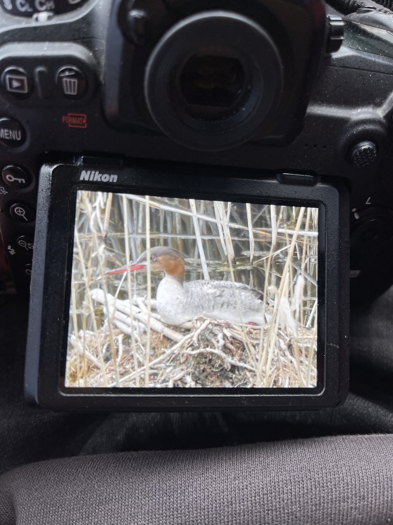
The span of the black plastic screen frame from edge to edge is 82mm.
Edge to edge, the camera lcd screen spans 65mm.
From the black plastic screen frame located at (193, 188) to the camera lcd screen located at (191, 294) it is 28mm.
